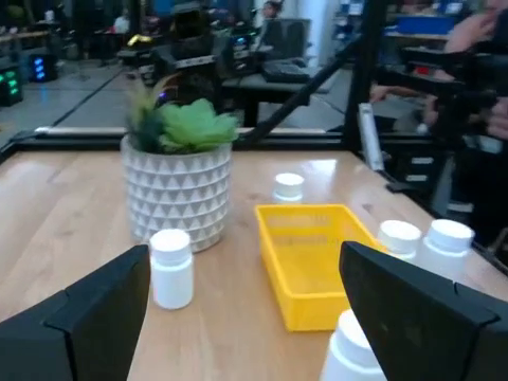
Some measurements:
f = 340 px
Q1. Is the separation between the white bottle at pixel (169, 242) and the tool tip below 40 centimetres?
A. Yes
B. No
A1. A

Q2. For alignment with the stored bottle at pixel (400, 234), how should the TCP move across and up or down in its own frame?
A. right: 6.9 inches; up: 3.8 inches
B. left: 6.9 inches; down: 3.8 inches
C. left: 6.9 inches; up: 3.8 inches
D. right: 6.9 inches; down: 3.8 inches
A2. D

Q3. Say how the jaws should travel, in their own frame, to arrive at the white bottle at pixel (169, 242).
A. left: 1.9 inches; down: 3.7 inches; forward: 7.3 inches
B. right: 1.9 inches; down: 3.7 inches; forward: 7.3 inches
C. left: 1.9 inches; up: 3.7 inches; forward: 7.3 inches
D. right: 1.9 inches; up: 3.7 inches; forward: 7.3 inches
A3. A

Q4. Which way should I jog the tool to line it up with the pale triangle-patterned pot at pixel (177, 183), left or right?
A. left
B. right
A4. A

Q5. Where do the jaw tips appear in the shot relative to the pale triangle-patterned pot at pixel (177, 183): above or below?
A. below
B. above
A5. A

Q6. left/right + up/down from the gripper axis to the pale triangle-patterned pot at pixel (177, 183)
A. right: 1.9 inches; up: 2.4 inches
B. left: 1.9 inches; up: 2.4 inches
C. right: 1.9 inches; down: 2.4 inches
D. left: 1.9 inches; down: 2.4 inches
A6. D

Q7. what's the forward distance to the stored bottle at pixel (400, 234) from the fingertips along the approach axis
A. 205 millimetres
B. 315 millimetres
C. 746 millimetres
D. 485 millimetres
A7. A

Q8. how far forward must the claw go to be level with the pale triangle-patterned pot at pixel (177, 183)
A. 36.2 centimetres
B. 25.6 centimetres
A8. B

